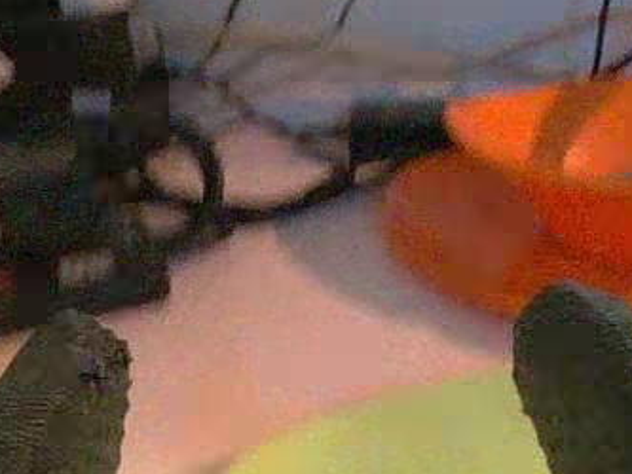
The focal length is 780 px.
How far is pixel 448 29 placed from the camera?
53.6 centimetres

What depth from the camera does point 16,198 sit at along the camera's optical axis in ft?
1.087

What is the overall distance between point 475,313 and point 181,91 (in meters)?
0.331

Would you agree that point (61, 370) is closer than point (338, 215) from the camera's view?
Yes

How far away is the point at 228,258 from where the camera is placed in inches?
16.13

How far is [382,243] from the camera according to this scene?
0.414 m

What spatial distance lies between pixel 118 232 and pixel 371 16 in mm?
266

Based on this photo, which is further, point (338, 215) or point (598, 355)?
point (338, 215)

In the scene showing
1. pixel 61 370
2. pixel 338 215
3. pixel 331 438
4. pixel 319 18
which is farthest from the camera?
pixel 319 18

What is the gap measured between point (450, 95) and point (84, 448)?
1.633ft

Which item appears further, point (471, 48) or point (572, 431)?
point (471, 48)

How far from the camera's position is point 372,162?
505mm

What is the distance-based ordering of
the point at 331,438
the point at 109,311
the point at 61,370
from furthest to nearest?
the point at 109,311 → the point at 331,438 → the point at 61,370

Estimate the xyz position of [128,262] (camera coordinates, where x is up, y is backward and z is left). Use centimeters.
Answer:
(-1.3, -36.0, 9.0)

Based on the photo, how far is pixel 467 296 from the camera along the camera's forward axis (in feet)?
1.144

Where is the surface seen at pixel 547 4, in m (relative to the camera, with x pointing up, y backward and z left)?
(0.148, -0.515, -0.148)

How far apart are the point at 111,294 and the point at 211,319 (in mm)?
48

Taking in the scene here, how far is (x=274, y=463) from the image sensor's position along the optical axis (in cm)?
23.3

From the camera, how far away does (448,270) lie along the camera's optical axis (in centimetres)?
37.0

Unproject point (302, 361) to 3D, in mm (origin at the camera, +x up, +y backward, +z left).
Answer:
(-53, -318, 6)

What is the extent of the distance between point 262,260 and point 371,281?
0.062m

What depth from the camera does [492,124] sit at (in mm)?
417

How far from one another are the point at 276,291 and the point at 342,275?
0.035 m
